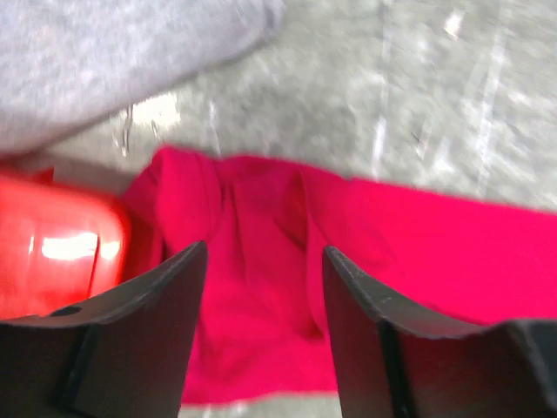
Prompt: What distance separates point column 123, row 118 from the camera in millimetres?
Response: 225

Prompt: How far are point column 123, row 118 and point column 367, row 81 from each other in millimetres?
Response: 176

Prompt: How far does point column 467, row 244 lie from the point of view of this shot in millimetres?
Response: 313

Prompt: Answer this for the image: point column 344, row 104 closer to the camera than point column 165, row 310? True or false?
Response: False.

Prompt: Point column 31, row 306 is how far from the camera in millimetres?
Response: 242

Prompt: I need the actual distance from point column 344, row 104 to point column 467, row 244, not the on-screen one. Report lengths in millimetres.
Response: 178

